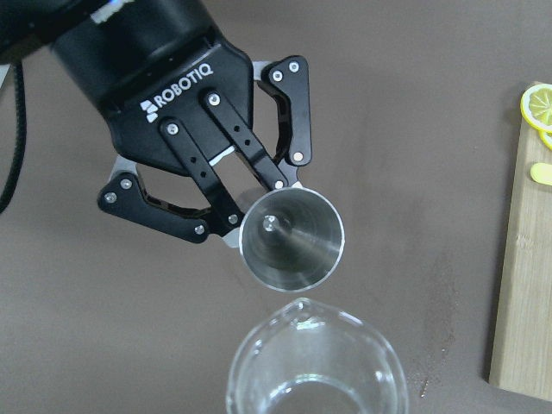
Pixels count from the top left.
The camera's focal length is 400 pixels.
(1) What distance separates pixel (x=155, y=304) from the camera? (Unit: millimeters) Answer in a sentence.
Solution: That's 396 millimeters.
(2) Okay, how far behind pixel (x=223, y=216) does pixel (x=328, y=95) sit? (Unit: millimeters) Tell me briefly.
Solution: Roughly 237 millimeters.
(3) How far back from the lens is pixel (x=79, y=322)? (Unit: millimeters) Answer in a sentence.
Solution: That's 390 millimeters.
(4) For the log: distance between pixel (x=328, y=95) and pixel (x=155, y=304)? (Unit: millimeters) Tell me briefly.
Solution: roughly 290 millimeters
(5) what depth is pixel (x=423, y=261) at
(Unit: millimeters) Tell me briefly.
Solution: Depth: 412 millimeters.
